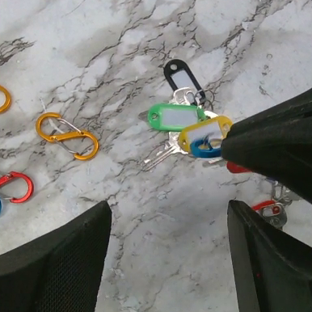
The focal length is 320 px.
Compute the distance from the fingertips to the keys located at 183,98. In cm, please. Format: JSON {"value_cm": 14.2}
